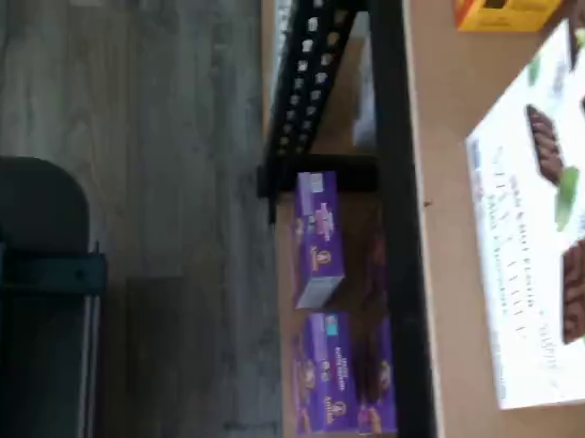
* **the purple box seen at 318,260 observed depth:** 79.4 cm.
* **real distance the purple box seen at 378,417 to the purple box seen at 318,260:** 22.2 cm.
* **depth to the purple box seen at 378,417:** 83.7 cm.
